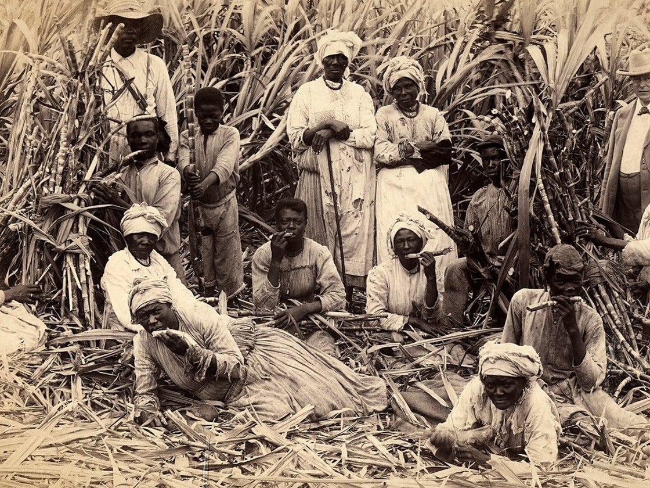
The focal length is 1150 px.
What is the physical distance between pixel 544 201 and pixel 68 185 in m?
2.62

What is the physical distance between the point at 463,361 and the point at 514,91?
1.59 meters

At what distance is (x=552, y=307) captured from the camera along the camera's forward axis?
5.95 meters

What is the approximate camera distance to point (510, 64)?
6.78 metres

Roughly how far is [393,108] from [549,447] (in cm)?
222

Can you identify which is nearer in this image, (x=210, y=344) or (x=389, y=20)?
(x=210, y=344)

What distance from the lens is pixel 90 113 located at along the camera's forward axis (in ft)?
21.1

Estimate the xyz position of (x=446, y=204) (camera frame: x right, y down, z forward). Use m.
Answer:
(0.72, -0.24, 6.84)

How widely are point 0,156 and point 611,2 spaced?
3634 mm

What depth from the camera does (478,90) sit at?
22.5ft

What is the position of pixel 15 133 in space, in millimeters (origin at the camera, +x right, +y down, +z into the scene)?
(-1766, -627, 6584)

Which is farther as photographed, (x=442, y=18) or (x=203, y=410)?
(x=442, y=18)

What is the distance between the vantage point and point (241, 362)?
6028 millimetres

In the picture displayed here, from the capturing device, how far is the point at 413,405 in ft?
19.9

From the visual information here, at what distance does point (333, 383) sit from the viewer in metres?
6.09

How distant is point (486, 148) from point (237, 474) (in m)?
2.44

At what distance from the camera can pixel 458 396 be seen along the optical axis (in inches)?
237

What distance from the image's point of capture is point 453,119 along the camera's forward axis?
276 inches

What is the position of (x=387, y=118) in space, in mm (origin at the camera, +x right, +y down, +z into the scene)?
(367, -739, 6781)

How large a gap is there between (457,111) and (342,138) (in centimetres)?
75
